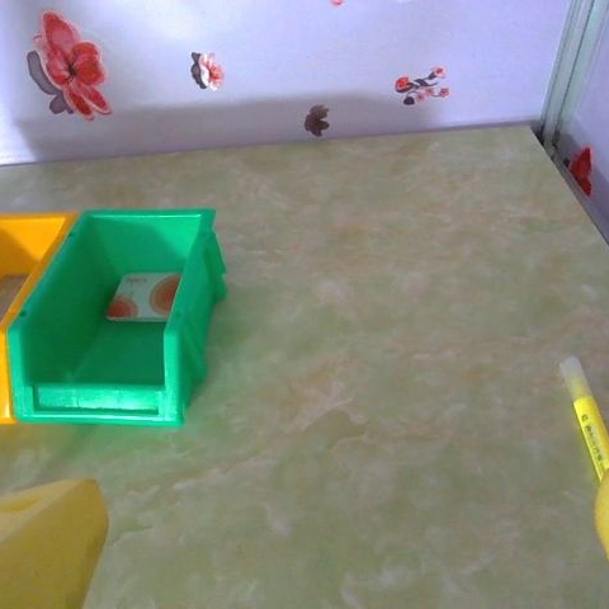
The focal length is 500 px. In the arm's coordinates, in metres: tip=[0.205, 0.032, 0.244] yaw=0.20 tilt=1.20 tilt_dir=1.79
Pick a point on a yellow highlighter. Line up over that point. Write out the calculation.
Yellow highlighter: pixel (600, 449)
Spot straight below the gripper: below the image
Error right in the image ≈ 0.159 m
Error up in the image ≈ 0.121 m
Image right, in the arm's axes = (cos(yaw), sin(yaw)) = (cos(0.20), sin(0.20)) = (0.980, 0.199)
Image up, in the arm's axes = (-sin(yaw), cos(yaw)) = (-0.199, 0.980)
Move = error right × image right + error up × image up = 0.159 × (0.980, 0.199) + 0.121 × (-0.199, 0.980) = (0.132, 0.150) m
Goal = tip + move = (0.205, 0.032) + (0.132, 0.150) = (0.337, 0.182) m
Length of the move = √(0.132² + 0.150²) = 0.200 m
Lined up to begin with (within 0.02 m)? 0.200 ≥ 0.02, so no
